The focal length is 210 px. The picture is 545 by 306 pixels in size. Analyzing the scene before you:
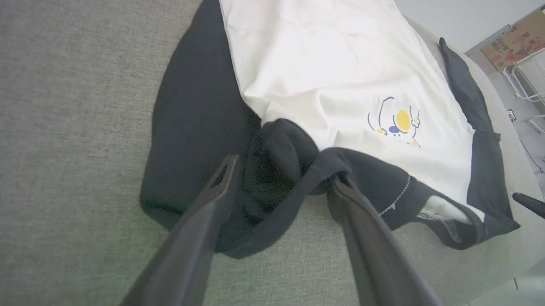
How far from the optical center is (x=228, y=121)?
0.15 metres

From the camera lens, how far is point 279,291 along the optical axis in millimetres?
130

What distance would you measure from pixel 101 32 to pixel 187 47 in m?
0.05

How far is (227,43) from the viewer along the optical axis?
0.564 ft

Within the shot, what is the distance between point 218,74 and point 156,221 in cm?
11.0

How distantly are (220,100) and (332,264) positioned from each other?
0.476 feet

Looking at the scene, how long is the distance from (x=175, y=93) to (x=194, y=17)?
2.81 inches

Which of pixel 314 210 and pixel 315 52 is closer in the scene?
pixel 314 210

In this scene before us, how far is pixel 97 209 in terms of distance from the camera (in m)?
0.10

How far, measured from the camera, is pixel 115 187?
110 millimetres

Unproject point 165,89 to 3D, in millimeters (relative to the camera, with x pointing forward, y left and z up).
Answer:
(138, 70, 37)

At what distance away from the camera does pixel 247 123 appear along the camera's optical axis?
155 mm

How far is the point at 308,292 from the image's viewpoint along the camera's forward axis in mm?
139

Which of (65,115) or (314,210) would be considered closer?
(65,115)

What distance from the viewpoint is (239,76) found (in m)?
0.16

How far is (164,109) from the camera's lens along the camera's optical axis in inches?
5.28

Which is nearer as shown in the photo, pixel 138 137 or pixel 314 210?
pixel 138 137

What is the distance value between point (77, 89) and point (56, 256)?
0.09 m

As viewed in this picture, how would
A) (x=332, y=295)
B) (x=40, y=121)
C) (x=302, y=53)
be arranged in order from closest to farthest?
(x=40, y=121)
(x=332, y=295)
(x=302, y=53)

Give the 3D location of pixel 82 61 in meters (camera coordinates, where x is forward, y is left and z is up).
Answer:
(0.121, 0.113, 0.051)

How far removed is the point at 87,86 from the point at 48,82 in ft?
0.06

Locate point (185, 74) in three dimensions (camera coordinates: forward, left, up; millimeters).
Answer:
(149, 62, 51)

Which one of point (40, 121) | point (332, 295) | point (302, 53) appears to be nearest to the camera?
point (40, 121)
